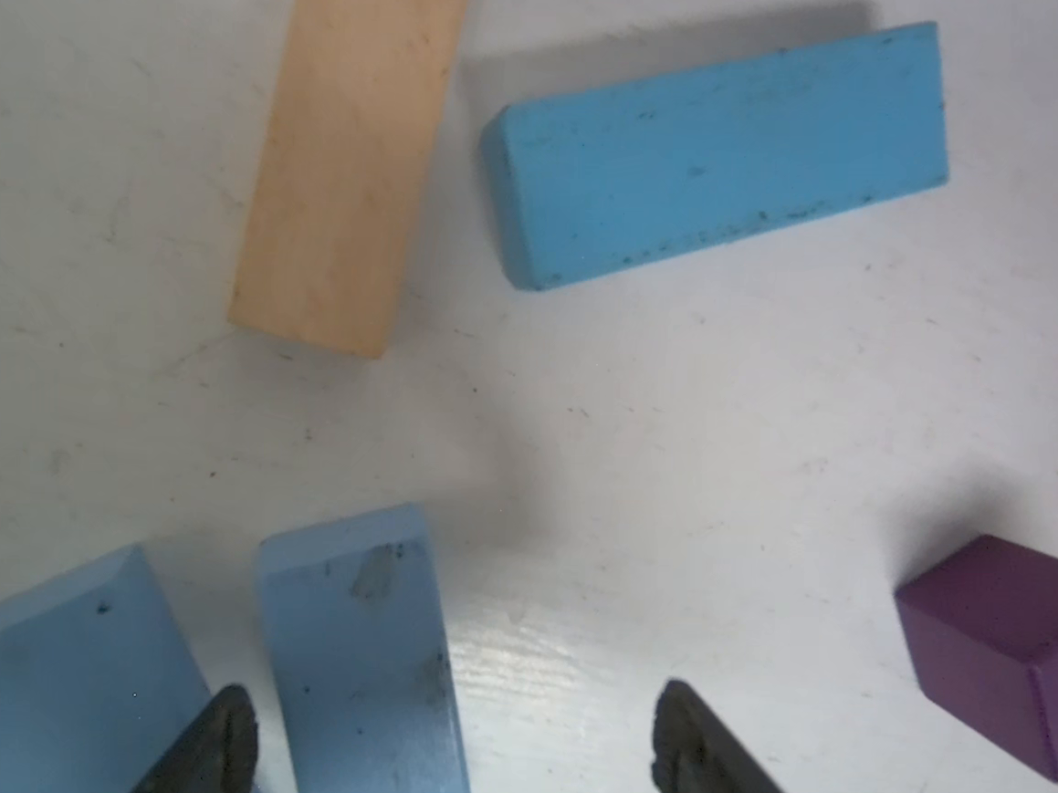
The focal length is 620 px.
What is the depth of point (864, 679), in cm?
14.4
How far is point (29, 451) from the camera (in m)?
0.100
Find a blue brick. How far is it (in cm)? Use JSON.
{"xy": [365, 711], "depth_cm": 10.5}
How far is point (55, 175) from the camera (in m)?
0.096
